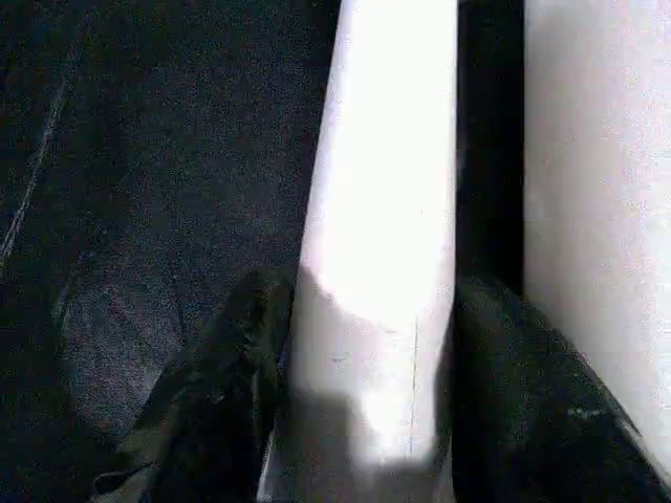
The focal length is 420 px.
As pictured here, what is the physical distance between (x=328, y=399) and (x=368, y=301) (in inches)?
0.85

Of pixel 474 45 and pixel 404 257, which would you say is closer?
pixel 404 257

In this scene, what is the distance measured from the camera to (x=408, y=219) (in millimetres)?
93

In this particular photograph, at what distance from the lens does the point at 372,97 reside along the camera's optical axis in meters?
0.10

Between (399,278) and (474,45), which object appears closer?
(399,278)

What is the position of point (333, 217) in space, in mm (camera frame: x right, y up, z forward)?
(0, 8, 95)

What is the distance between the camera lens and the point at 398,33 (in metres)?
0.11

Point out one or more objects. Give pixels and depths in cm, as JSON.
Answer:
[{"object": "leg", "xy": [383, 209], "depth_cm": 9.3}]

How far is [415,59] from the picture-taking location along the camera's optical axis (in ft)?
0.34

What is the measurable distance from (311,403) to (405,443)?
20 mm

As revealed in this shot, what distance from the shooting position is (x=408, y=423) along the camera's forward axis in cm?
8.3

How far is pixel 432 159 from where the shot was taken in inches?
3.85

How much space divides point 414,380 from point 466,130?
8.5 centimetres

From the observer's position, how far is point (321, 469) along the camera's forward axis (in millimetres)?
81

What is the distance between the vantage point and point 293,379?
89 mm

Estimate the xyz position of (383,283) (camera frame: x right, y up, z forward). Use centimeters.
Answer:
(1.0, -0.6, 8.8)
